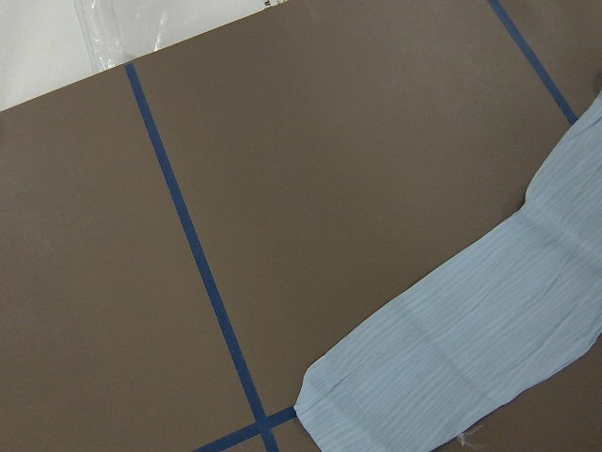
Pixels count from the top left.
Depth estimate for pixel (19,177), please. Close to 44.7 cm.
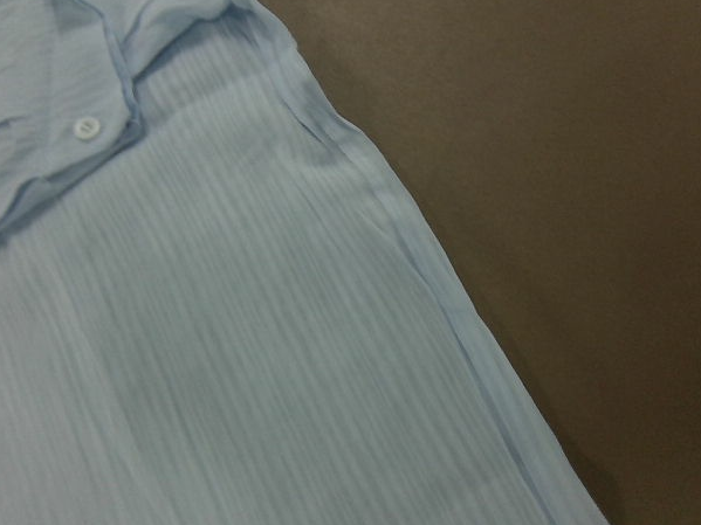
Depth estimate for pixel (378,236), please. Close to 22.9 cm.
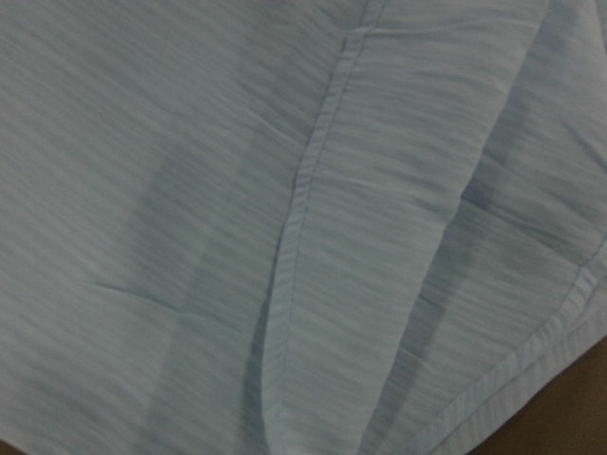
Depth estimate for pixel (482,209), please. Close to 16.7 cm.
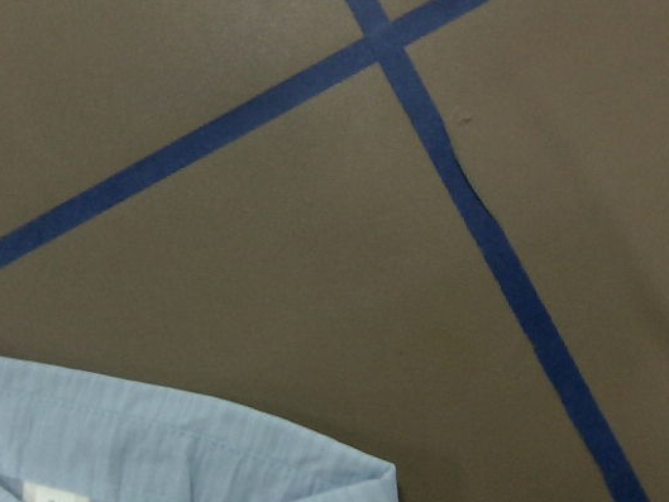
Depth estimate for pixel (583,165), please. Close to 19.4 cm.
